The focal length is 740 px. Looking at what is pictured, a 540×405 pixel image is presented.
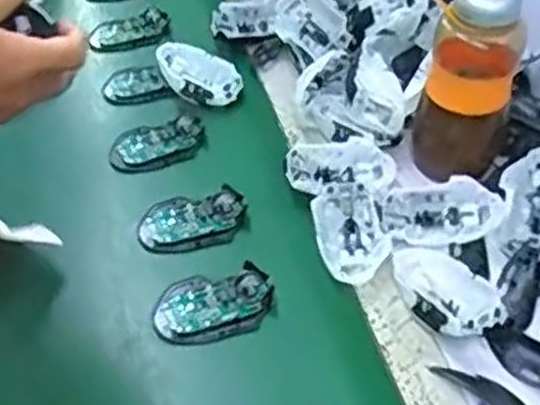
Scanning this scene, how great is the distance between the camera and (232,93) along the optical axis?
0.933 meters

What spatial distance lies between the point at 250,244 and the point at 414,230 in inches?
6.58

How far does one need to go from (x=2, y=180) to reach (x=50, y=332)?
0.309 m

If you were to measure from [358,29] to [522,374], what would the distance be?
455 millimetres

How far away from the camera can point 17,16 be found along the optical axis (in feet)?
1.643

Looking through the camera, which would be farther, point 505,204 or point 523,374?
point 505,204

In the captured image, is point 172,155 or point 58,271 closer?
point 58,271

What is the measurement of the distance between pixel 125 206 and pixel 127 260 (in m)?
0.076

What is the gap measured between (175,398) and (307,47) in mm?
501

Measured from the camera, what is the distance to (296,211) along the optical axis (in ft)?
2.631

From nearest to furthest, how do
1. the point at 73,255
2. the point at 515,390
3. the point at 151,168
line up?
the point at 515,390 → the point at 73,255 → the point at 151,168

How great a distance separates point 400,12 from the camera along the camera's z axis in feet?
3.019

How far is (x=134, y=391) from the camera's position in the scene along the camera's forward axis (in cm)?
66.6

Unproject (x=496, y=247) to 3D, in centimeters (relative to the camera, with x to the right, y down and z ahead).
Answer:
(22.1, 4.4, 76.6)

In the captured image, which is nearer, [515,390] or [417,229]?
[515,390]

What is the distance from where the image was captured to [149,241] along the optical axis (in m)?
0.777

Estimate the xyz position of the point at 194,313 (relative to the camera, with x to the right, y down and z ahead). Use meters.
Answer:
(-0.072, 0.106, 0.707)

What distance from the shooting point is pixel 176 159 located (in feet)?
2.836

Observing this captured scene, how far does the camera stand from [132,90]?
956 mm

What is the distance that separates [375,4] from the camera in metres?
0.921

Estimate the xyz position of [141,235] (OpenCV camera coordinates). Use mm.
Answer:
(-136, 35, 780)

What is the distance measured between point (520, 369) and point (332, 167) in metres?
0.278

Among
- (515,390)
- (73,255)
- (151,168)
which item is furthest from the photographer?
(151,168)
